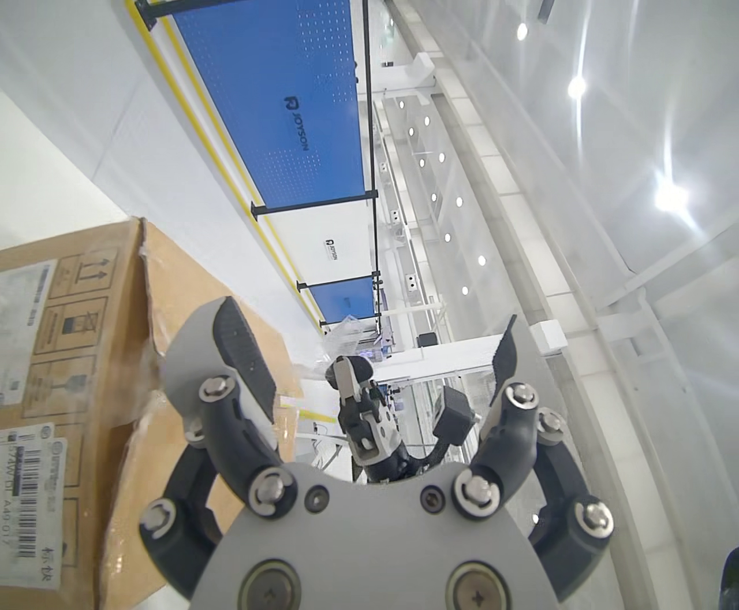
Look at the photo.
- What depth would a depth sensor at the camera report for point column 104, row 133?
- The distance from the camera to point column 104, row 133 comes out to 99.6 cm.
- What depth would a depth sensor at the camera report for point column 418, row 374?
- The distance from the camera to point column 418, row 374 comes out to 650.7 cm.
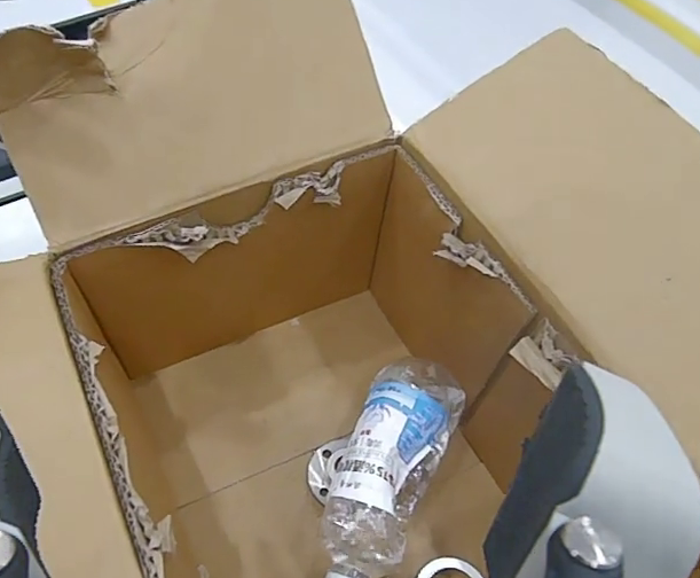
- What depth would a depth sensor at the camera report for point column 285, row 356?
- The distance from the camera to point column 285, row 356 comes out to 45.4 cm.
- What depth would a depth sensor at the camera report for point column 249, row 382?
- The distance from the camera to point column 249, row 382 comes out to 43.8 cm.
